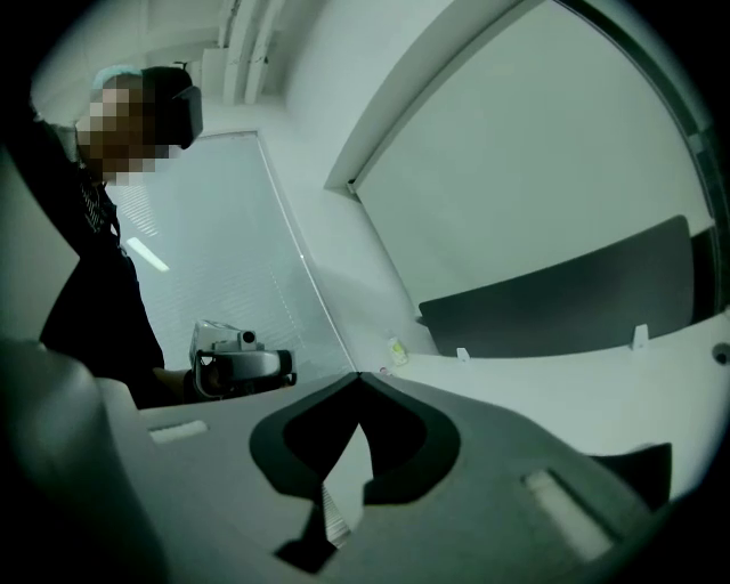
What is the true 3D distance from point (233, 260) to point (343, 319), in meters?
About 0.60 m.
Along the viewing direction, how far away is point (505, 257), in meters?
About 0.46 m.
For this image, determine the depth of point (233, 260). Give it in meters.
About 0.70 m.
